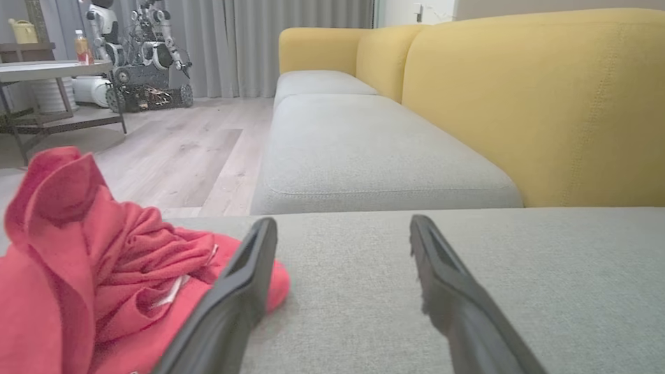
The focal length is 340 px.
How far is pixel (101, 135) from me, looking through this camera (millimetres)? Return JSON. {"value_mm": 2187}
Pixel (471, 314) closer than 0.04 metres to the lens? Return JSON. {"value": false}
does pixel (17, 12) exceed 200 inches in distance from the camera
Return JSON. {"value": false}
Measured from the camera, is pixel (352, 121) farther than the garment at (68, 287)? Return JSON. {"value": true}
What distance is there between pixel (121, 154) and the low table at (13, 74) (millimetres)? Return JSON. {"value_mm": 559}
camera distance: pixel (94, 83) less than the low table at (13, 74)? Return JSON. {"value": false}
